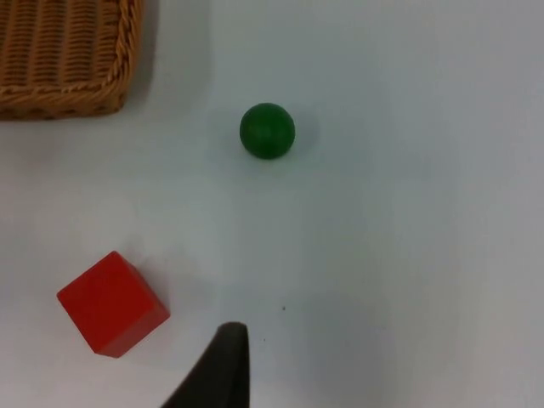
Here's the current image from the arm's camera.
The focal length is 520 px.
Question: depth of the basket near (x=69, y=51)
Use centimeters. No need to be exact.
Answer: Maybe 44 cm.

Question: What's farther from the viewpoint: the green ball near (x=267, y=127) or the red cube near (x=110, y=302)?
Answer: I think the green ball.

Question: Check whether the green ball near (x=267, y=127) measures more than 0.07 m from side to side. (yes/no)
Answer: no

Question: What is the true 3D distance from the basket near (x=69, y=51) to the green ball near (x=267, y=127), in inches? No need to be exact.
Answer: About 7 in, straight-line.

